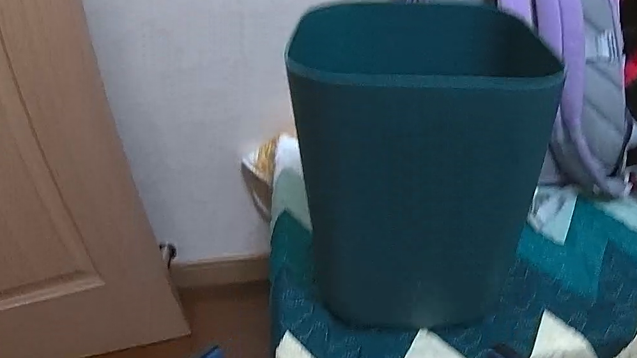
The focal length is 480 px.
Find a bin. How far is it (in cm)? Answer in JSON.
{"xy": [426, 106], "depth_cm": 31.1}
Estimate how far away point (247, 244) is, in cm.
101.6
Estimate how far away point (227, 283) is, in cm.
107.8
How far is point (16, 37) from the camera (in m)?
0.489
